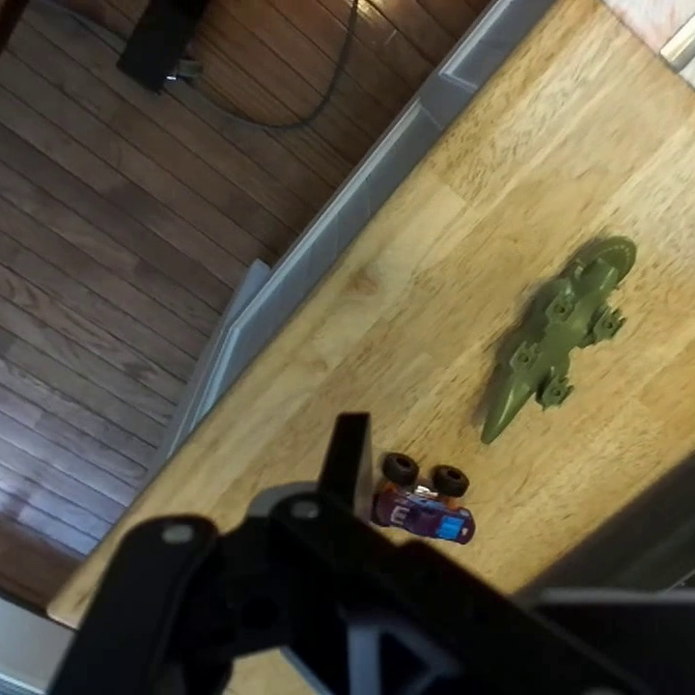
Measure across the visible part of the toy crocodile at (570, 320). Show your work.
Real size ≈ 16.5 cm
Opposite edges: (481, 437), (631, 241)
Size in pixels = √((631 - 481)² + (437 - 241)²) = 247 px
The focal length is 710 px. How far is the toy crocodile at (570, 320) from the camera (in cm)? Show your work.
Depth = focal length × real size / size in pixels = 710 × 16.5 / 247 = 47.4 cm
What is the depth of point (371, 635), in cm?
9.5
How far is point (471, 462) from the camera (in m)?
0.561
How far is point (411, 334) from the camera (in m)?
0.503
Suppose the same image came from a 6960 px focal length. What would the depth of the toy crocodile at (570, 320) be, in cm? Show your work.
Depth = focal length × real size / size in pixels = 6960 × 16.5 / 247 = 464.9 cm
